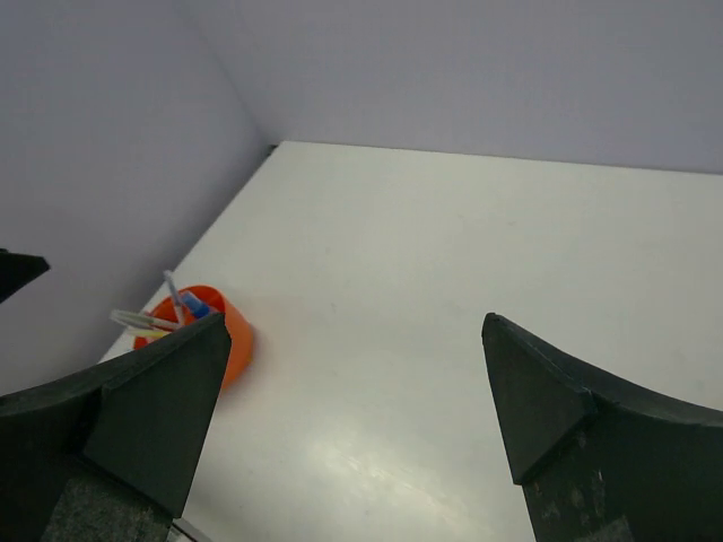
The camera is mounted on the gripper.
For this image, determine the depth of pixel 658,134.
A: 370 mm
B: 595 mm
Answer: B
Seen from the camera, which is farther off, pixel 261,223 or pixel 478,78?
A: pixel 261,223
B: pixel 478,78
Answer: A
I'd like the distance from the camera to pixel 28,363.
A: 708 mm
B: 345 mm
C: 1454 mm
Answer: A
From this vantage point, how far off is pixel 577,521?
A: 136 mm
B: 81 mm
Answer: B
the depth at pixel 14,321?
A: 680 mm
B: 350 mm
Answer: A
Given 1000 mm, is pixel 401,136 nearer the camera than that?
A: Yes
B: No
Answer: A
What distance separates pixel 658,134 from pixel 261,223?
A: 656 mm
B: 1349 mm
C: 2770 mm
Answer: A
How long would a straight line from pixel 577,521 to pixel 478,78 be?
A: 1371 mm
B: 674 mm
C: 2790 mm
Answer: B
